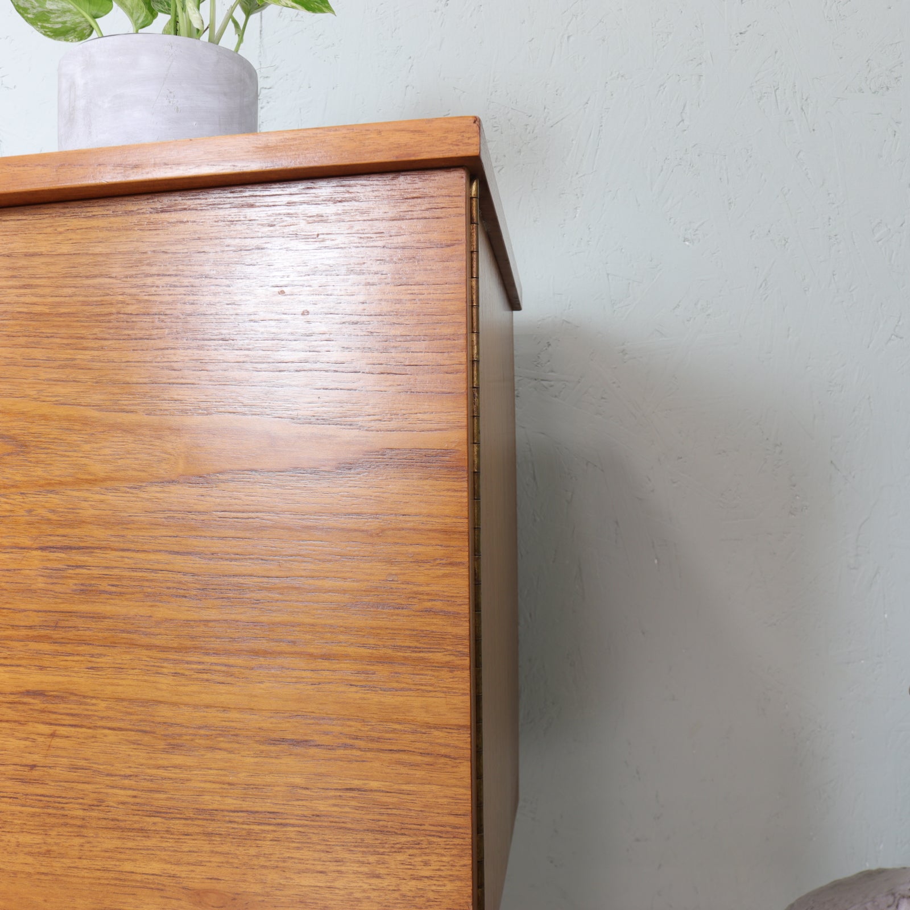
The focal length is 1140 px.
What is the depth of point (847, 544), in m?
1.043
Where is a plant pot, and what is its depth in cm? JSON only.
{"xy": [152, 92], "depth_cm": 78.6}
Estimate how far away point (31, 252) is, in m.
0.717
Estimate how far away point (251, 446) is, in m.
0.683
